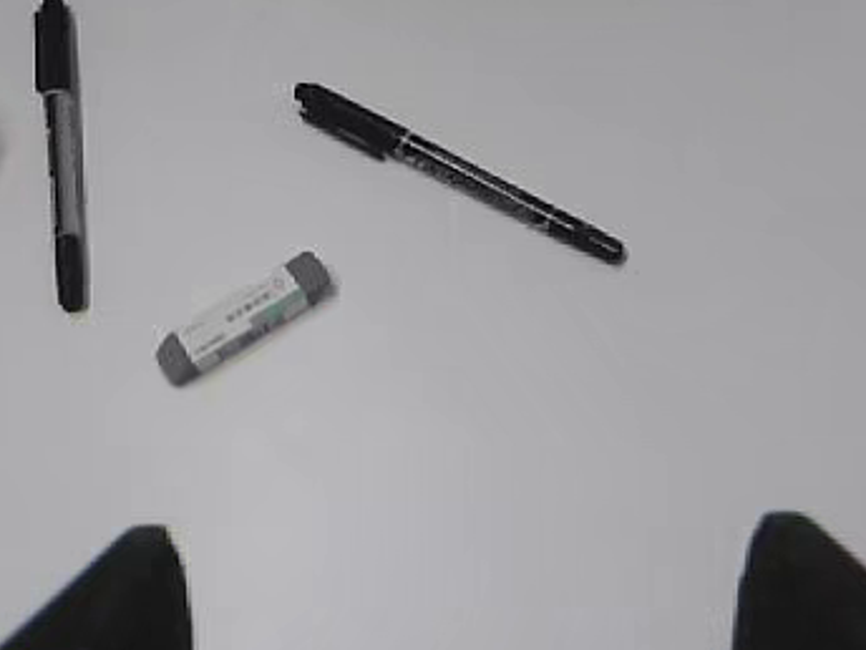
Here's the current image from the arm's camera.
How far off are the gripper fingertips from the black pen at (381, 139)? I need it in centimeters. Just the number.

34.6

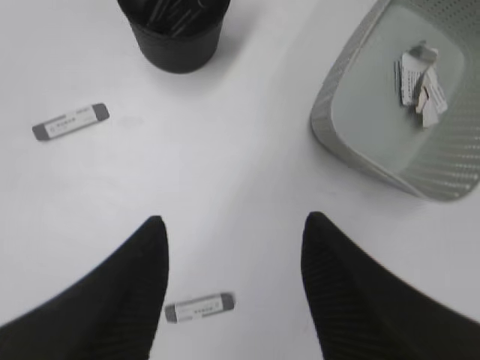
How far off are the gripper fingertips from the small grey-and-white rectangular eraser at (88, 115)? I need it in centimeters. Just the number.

26.6

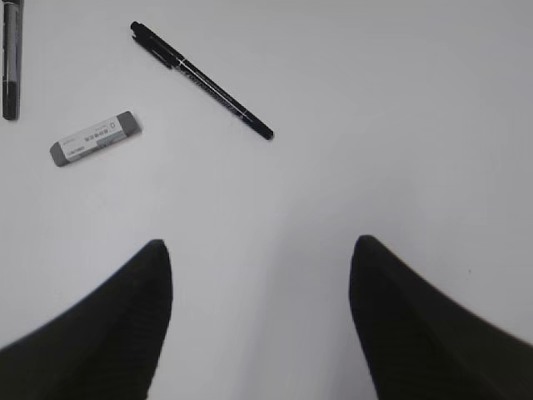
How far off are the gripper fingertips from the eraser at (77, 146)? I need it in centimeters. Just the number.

22.7

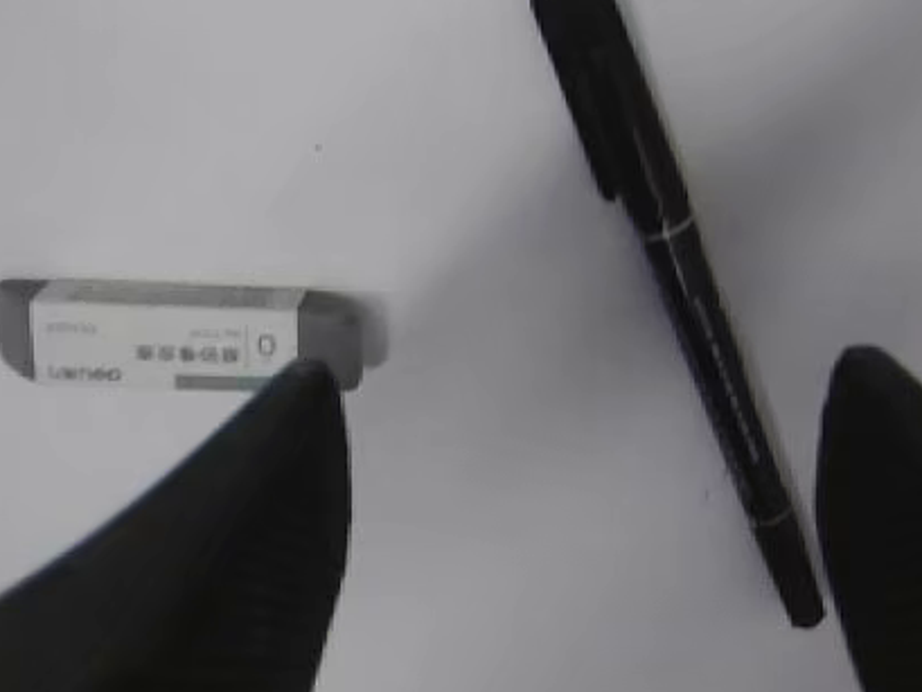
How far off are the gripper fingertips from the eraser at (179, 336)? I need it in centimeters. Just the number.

9.9

